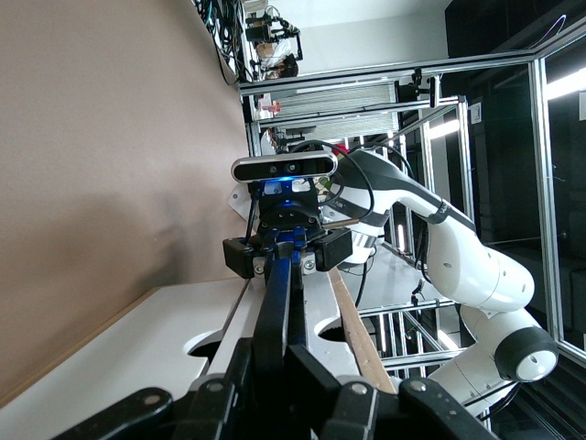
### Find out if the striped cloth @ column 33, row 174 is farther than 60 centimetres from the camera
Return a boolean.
not in this picture

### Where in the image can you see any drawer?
can't see any drawer

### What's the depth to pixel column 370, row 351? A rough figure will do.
~19 centimetres

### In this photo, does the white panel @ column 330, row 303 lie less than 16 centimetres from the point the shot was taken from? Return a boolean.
false

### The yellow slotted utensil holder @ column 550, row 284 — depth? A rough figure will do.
not in view

